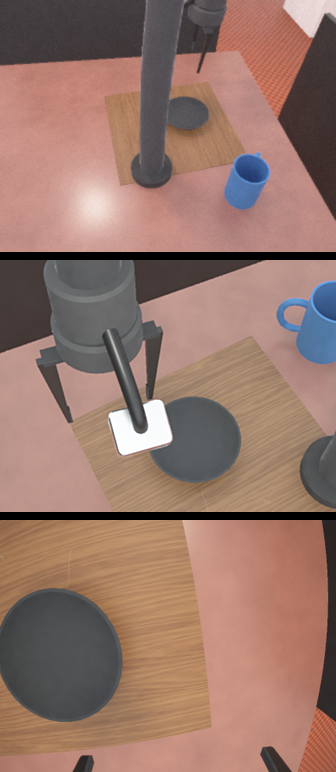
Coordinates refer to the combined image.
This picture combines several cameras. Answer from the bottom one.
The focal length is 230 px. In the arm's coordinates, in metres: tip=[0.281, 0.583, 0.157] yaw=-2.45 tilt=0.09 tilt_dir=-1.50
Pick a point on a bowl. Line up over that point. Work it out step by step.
Bowl: pixel (58, 654)
Going straight down, the gripper lands at: (161, 677)
Gap right in the picture ≈ -0.093 m
Gap up in the picture ≈ 0.027 m
Picture right, in the arm's axes = (cos(yaw), sin(yaw)) = (cos(-2.45), sin(-2.45)) = (-0.770, -0.638)
Picture up, in the arm's axes = (-sin(yaw), cos(yaw)) = (0.638, -0.770)
Move = gap right * picture right + gap up * picture up = -0.093 * (-0.770, -0.638) + 0.027 * (0.638, -0.770) = (0.089, 0.039) m
Target = tip + move = (0.281, 0.583) + (0.089, 0.039) = (0.370, 0.622) m
Length of the move = sqrt(0.089^2 + 0.039^2) = 0.097 m
Lined up before the move (within 0.02 m)? 0.097 >= 0.02, so no
